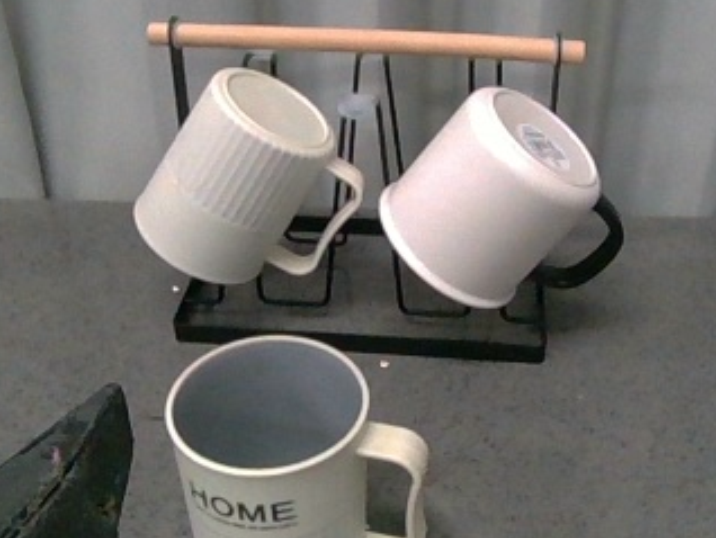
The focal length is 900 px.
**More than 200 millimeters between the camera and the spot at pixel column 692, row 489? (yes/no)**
yes

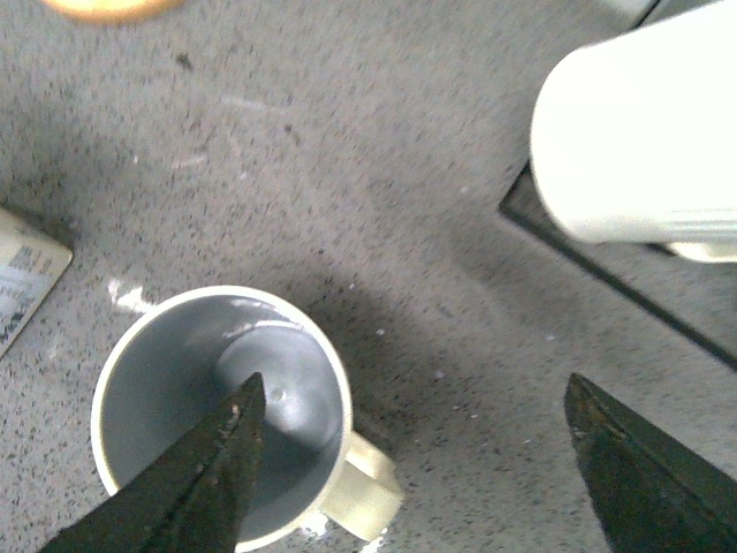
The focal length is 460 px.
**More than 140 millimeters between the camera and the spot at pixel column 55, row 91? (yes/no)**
yes

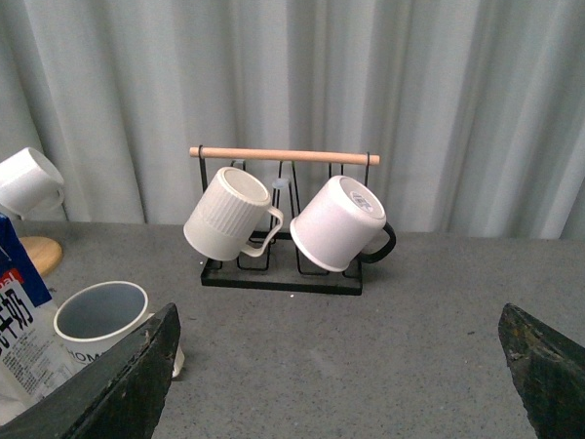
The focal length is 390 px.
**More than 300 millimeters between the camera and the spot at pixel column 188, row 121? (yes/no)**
yes

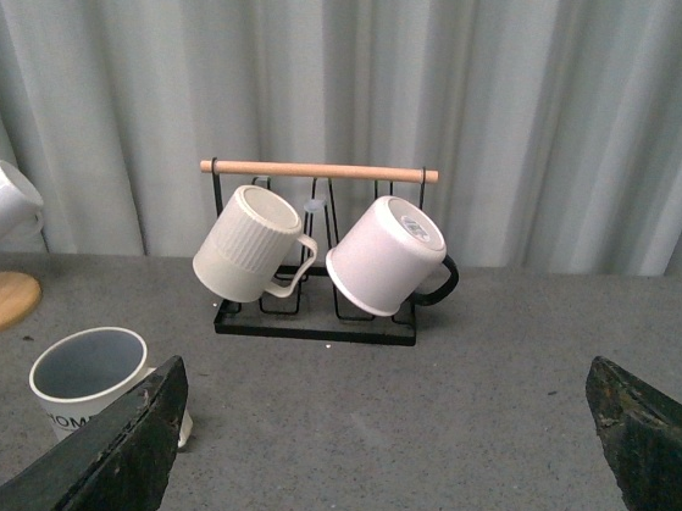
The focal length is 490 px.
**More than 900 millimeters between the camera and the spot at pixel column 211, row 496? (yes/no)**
no

